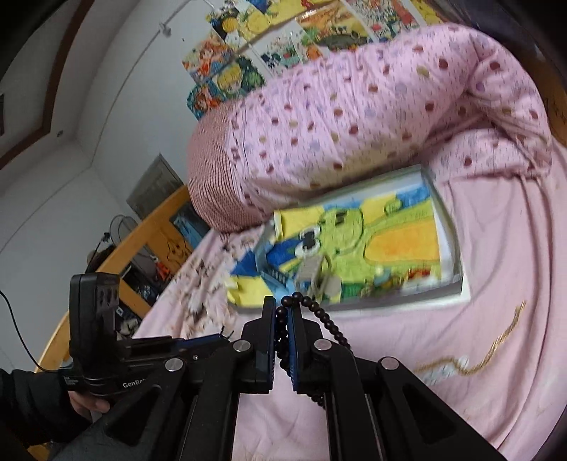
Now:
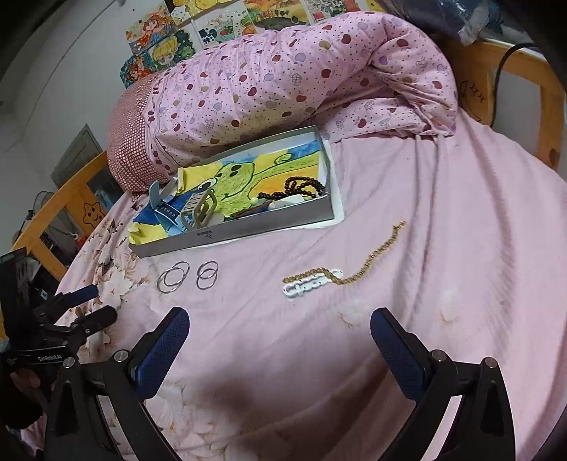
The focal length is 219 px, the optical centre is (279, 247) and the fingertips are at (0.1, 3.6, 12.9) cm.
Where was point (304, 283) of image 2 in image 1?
[433, 374]
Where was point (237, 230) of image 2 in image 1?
[361, 306]
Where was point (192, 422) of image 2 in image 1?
out of view
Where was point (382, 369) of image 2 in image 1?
out of view
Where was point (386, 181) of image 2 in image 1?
[508, 247]
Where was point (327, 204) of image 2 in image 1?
[459, 284]
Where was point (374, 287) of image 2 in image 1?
[494, 379]
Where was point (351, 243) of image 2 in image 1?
[480, 329]
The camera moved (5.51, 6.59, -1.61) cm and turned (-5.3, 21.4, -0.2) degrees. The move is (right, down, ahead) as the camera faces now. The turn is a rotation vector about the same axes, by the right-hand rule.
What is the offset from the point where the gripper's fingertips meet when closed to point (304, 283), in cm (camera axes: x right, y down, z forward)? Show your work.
Match in image 1: (433, 374)
Lens distortion: too large to triangulate
Depth by eye ≈ 19.8 cm
Right of the camera = (x − centre x) × depth / focal length = (304 − 279) × 19.8 / 219 = 2.3 cm
Down from the camera = (y − centre y) × depth / focal length = (283 − 247) × 19.8 / 219 = 3.3 cm
Offset = (right, down, depth) − fingertips = (2.3, 3.3, 19.8) − (0.1, 3.6, 12.9) = (2.2, -0.3, 6.9) cm
Would the fingertips close on that exact spot? no
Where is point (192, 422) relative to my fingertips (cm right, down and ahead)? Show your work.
Match in image 1: out of view, so can't triangulate
Depth by eye ≈ 12.5 cm
Right of the camera ≈ -7.1 cm
Down from the camera ≈ 14.4 cm
Offset = (right, down, depth) − fingertips = (-7.1, 14.4, 12.5) − (0.1, 3.6, 12.9) = (-7.2, 10.8, -0.4) cm
Would the fingertips close on that exact spot? no
